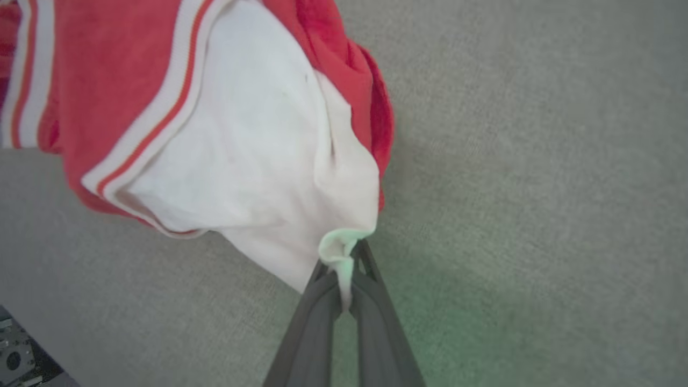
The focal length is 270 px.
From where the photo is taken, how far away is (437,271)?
0.415 feet

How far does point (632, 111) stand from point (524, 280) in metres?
0.12

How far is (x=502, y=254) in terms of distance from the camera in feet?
0.41

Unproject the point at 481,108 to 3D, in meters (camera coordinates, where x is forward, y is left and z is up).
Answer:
(0.143, -0.074, 0.057)

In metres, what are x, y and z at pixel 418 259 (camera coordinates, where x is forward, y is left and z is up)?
(0.128, -0.036, -0.023)

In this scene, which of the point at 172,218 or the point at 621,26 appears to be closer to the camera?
the point at 172,218

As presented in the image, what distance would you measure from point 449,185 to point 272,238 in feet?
0.30

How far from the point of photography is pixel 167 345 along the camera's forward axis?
0.437 ft

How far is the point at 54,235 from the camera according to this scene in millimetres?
155

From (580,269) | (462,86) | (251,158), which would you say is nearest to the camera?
(251,158)

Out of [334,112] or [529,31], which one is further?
[529,31]

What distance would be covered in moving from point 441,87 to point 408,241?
0.292 feet

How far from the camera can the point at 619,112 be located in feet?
0.46

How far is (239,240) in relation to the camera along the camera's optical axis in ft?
0.33

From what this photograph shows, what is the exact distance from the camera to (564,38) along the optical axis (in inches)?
6.03

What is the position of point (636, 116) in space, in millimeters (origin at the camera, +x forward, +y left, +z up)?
(138, -161, 54)

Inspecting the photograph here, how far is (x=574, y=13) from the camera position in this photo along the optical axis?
160 mm

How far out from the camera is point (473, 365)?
0.12 metres

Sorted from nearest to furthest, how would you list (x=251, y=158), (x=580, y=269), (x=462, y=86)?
(x=251, y=158), (x=580, y=269), (x=462, y=86)

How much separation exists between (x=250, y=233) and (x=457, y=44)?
0.519 ft

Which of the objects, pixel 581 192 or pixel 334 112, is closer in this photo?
pixel 334 112

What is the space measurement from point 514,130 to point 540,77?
0.130 ft

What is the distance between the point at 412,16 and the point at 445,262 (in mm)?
151
